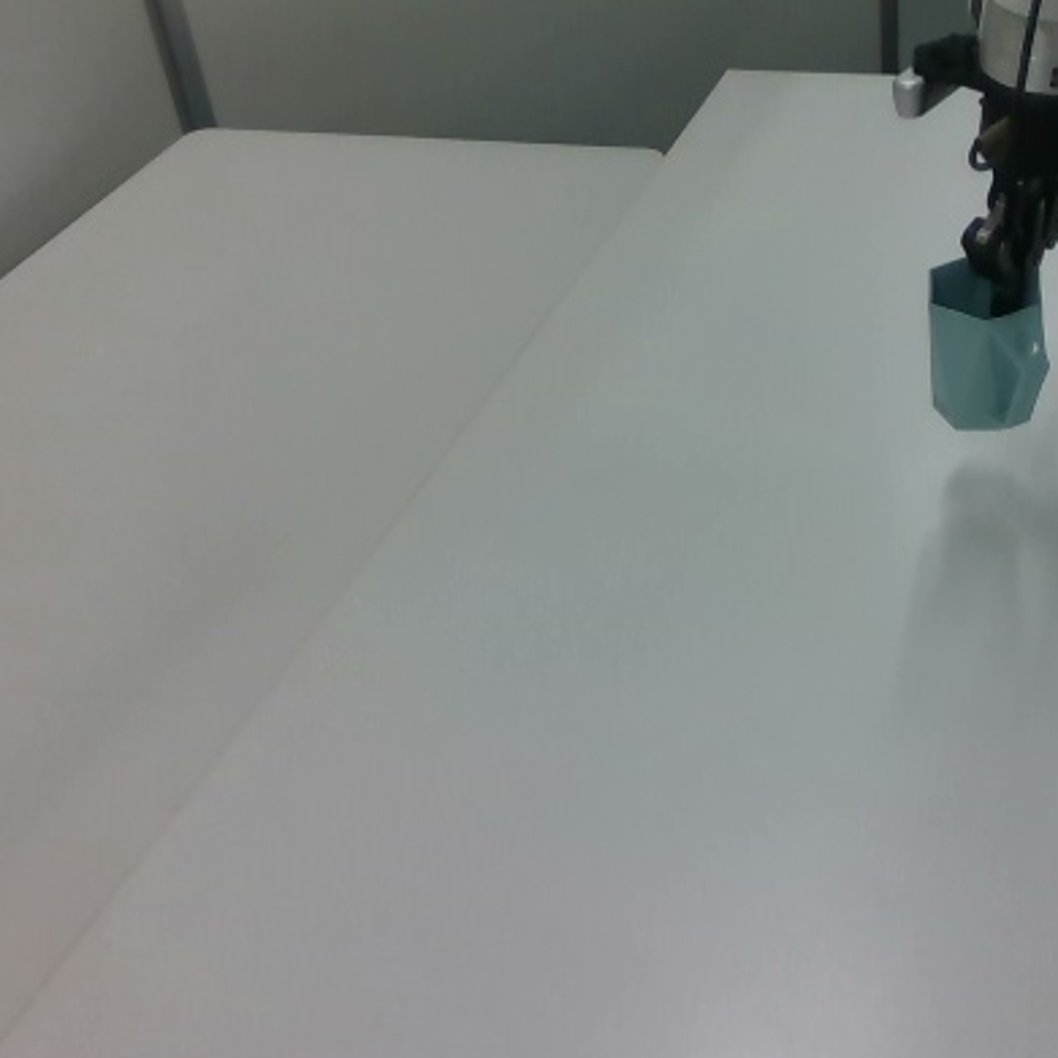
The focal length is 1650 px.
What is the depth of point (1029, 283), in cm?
116.4
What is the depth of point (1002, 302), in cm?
116.6
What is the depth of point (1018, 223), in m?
1.106
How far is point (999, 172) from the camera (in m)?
1.082
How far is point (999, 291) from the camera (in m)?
1.160
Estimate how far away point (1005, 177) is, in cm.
108.1
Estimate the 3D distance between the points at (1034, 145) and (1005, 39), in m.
0.073
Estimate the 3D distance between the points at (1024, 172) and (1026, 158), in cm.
1.0
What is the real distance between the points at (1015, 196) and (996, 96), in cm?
6.7
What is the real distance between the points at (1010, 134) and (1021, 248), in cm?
9.4
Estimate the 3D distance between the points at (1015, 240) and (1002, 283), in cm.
4.0
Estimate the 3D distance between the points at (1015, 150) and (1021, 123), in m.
0.019
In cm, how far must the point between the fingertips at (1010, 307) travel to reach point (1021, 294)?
2.4
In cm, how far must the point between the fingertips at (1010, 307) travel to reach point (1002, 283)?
3.1
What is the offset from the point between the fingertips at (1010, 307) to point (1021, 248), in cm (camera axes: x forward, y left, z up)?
-5.5, 0.5, 3.4
